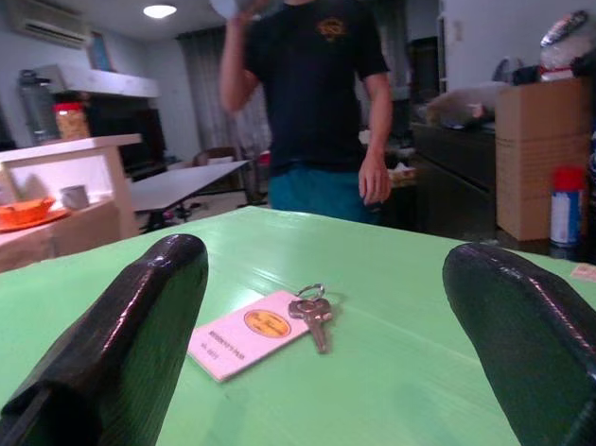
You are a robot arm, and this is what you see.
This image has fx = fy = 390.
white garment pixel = White garment not visible.
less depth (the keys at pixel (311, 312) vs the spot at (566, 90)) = keys at pixel (311, 312)
